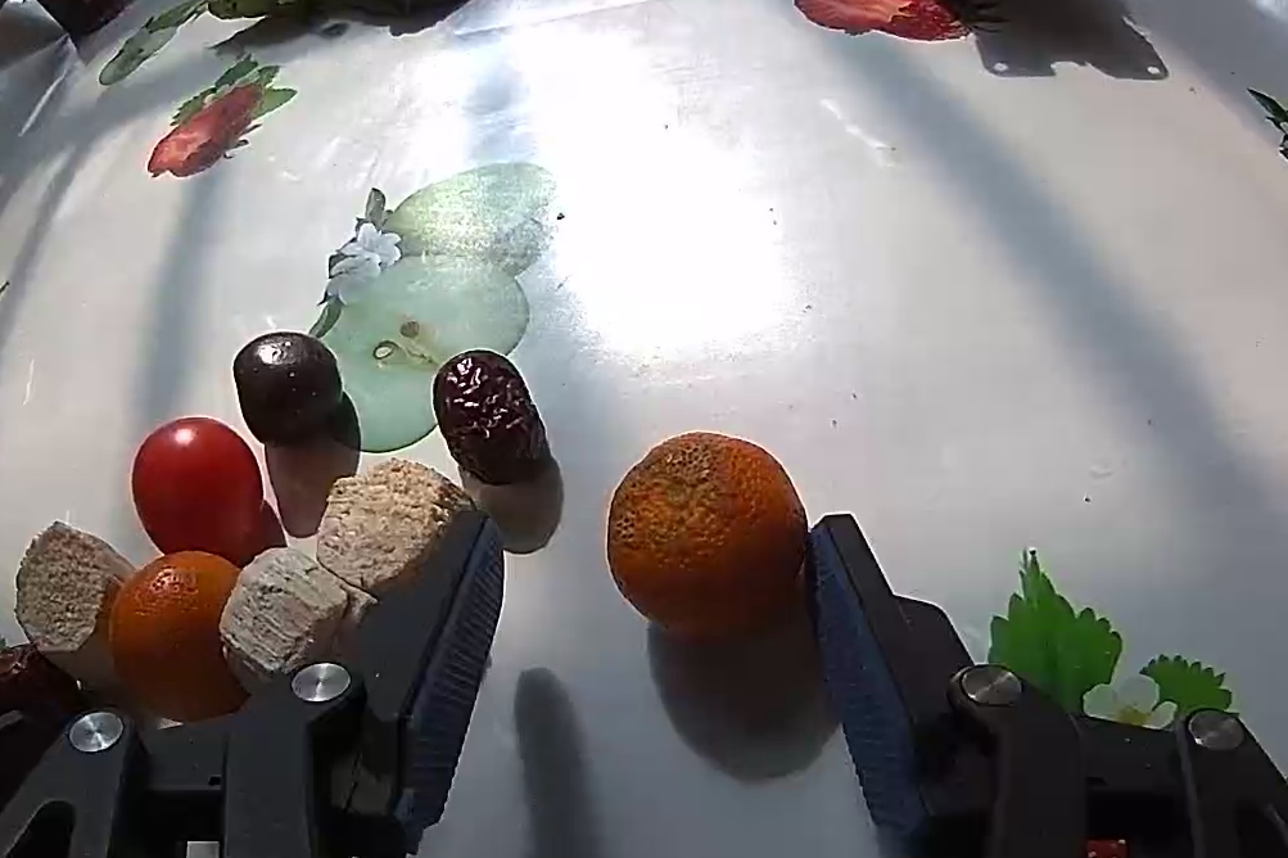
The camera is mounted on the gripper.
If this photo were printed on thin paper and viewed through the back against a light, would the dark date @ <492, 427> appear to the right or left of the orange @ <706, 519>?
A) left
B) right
B
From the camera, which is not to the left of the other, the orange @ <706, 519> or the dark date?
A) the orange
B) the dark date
A
